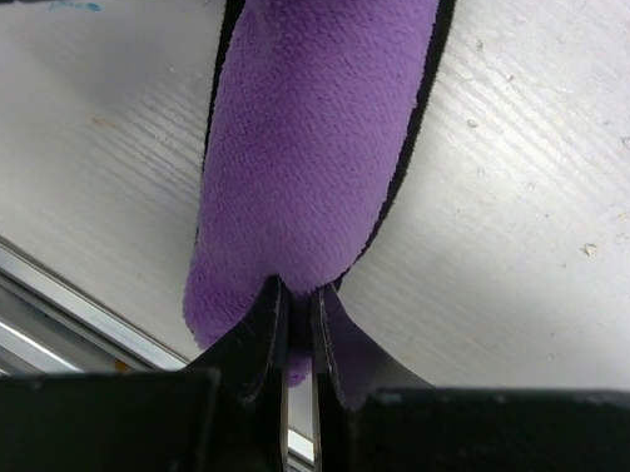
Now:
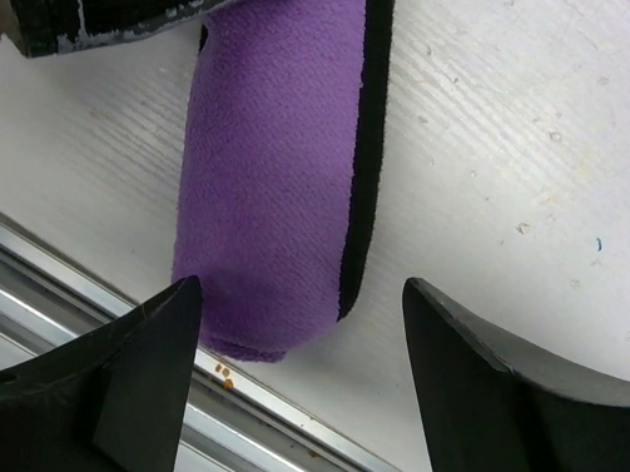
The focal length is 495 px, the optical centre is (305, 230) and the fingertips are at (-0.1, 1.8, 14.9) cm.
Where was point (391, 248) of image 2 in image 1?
[433, 271]
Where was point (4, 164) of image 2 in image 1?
out of view
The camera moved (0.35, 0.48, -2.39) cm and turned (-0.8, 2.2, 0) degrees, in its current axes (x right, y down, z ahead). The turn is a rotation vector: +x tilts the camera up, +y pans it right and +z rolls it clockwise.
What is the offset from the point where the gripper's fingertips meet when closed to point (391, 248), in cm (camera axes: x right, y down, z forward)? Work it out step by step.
Match in image 1: (433, 271)
Lens distortion: small
With the camera's turn undone = (433, 271) rotated by (0.8, -2.2, 0) degrees = (413, 264)
Shift in x = 413 - 391 = 22 px
Pixels from centre = 413 - 305 = 108 px
Depth = (focal length * move right - pixels from centre * move ahead) / shift = (495 * 0.35 - 108 * (-2.39)) / 22 = (173.25 - (-258.12)) / 22 = 431.37 / 22 = 19.6 cm
Right of the camera = (x - centre x) * depth / focal length = (391 - 305) * 19.6 / 495 = 3.4 cm
Down from the camera = (y - centre y) * depth / focal length = (248 - 230) * 19.6 / 495 = 0.7 cm
Offset = (right, down, depth) - fingertips = (3.4, 0.7, 19.6) - (-0.1, 1.8, 14.9) = (3.5, -1.1, 4.7) cm
Is that point where the fingertips would close? no
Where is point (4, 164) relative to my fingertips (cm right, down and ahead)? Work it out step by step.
Match in image 1: out of view, so can't triangulate
Depth: about 18.9 cm
Right of the camera: about -11.7 cm
Down from the camera: about -2.6 cm
Offset = (right, down, depth) - fingertips = (-11.7, -2.6, 18.9) - (-0.1, 1.8, 14.9) = (-11.6, -4.4, 4.0) cm
Is that point where the fingertips would close? no
